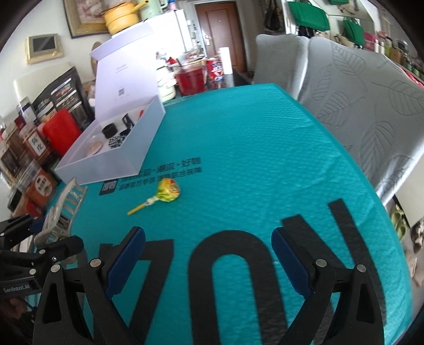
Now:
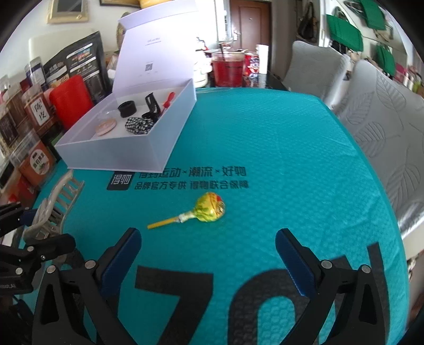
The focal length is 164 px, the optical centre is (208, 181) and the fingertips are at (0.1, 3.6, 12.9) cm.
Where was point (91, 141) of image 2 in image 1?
[82, 161]
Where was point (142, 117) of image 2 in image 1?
[120, 135]
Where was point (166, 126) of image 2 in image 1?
[137, 138]
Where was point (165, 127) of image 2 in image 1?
[136, 139]
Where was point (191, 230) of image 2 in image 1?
[157, 210]
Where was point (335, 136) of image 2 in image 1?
[288, 113]
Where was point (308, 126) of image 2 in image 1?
[260, 112]
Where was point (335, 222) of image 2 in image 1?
[286, 186]
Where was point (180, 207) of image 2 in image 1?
[150, 195]
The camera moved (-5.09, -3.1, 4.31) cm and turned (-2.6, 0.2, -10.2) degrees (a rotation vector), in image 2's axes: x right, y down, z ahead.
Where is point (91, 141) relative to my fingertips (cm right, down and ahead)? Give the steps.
Match in image 1: (82, 161)
Lens distortion: too large to triangulate
Depth by eye ≈ 17.3 cm
Right of the camera ≈ -15.7 cm
Down from the camera ≈ -5.3 cm
From the fingertips = (right, down, depth) - fingertips = (-15.7, -5.3, 17.3) - (0.1, 3.6, 12.9) = (-15.8, -8.9, 4.4) cm
Would the fingertips close on that exact spot? no
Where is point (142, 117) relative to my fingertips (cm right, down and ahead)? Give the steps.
Match in image 1: (120, 135)
Lens distortion: too large to triangulate
Depth by eye ≈ 24.6 cm
Right of the camera ≈ -11.1 cm
Down from the camera ≈ -10.8 cm
From the fingertips = (right, down, depth) - fingertips = (-11.1, -10.8, 24.6) - (0.1, 3.6, 12.9) = (-11.2, -14.4, 11.7) cm
Would the fingertips close on that exact spot? no
